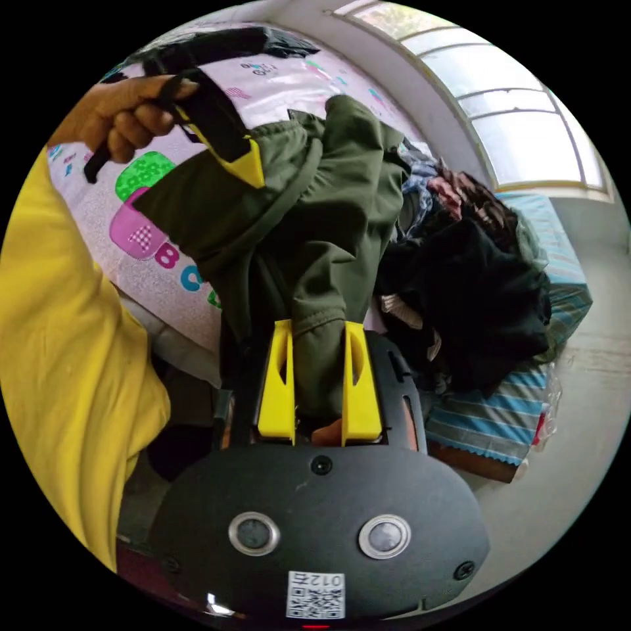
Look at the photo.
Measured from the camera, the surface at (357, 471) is 42 millimeters away.
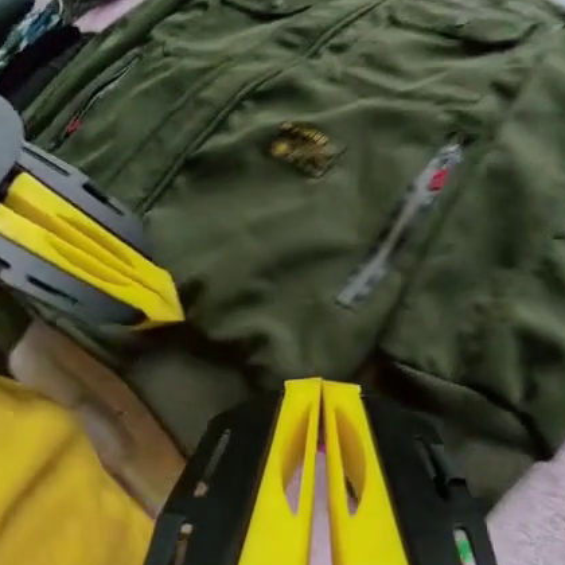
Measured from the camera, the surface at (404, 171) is 242 millimeters away.
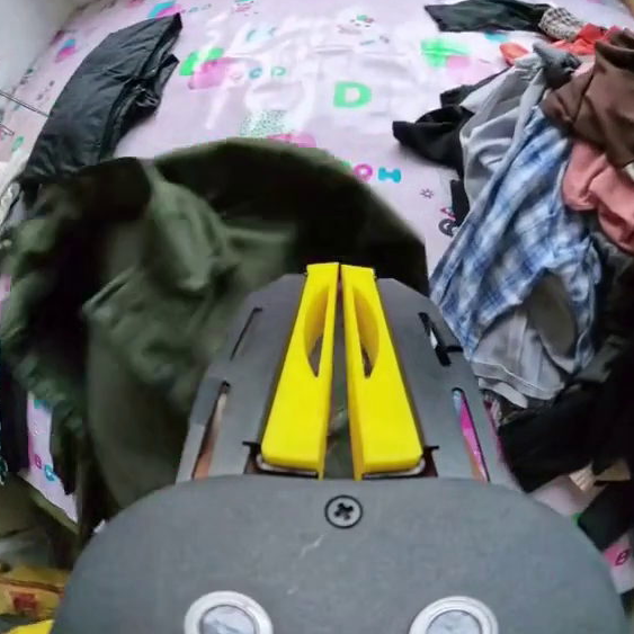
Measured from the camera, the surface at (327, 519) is 49 millimeters away.
